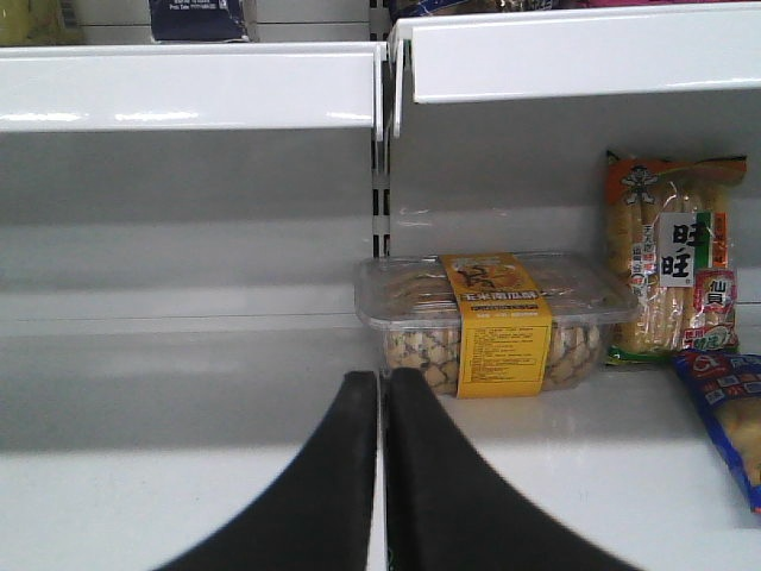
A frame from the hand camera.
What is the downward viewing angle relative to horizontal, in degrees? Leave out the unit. 23
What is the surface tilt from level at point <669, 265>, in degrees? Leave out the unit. 68
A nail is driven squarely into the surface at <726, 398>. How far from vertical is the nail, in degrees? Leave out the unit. 24
